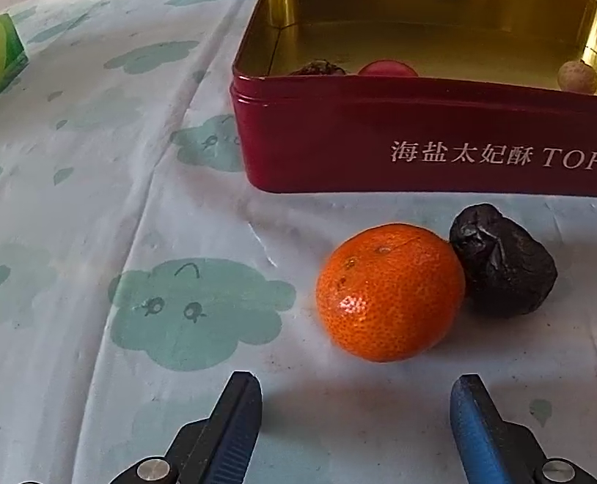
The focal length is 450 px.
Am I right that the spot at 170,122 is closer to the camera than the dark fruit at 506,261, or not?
no
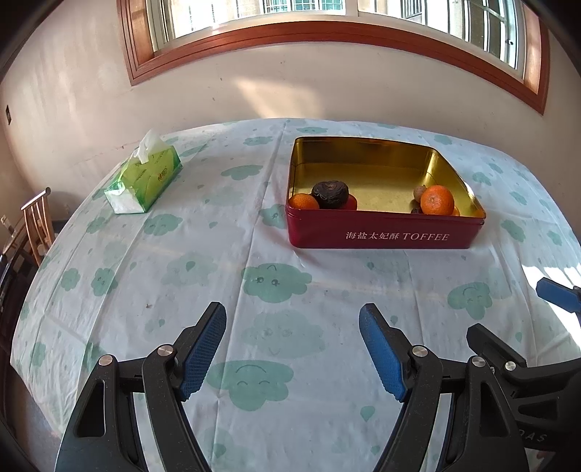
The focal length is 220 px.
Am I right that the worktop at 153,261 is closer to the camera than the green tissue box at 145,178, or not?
yes
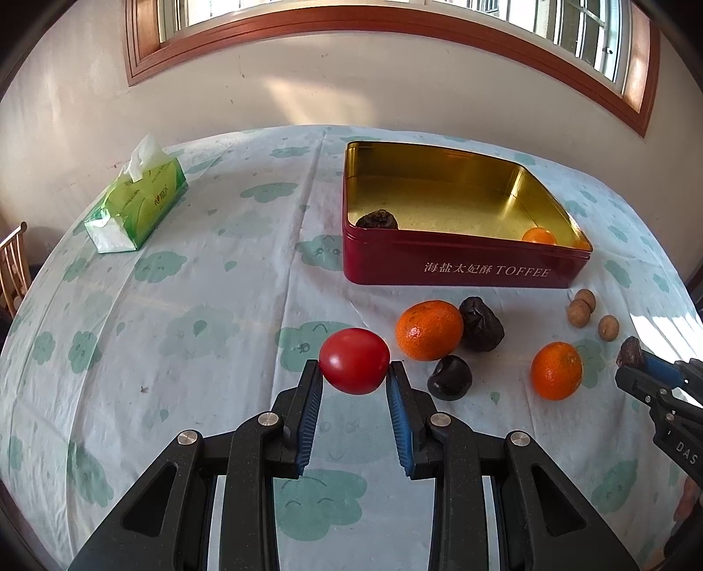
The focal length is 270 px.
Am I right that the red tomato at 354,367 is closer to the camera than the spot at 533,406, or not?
yes
